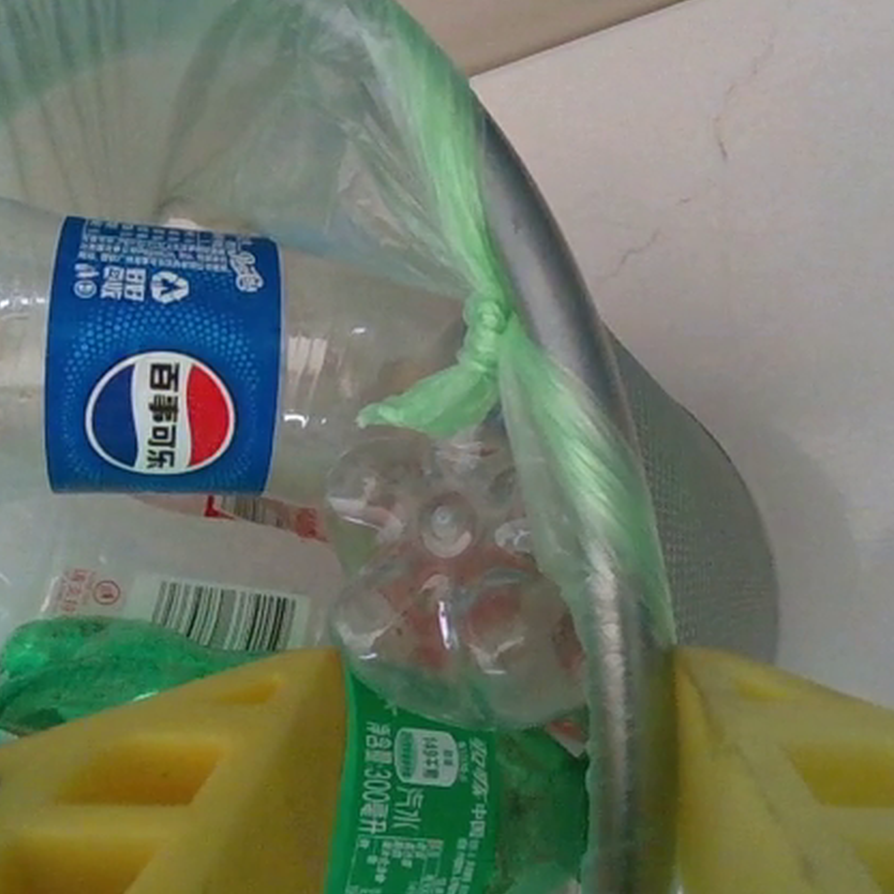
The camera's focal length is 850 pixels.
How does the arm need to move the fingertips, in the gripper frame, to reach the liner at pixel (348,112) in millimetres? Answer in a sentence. Move the gripper 24 mm left, 52 mm up and 64 mm forward.
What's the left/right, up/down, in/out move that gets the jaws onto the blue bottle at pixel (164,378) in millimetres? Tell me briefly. Approximately 62 mm left, 5 mm up and 69 mm forward.
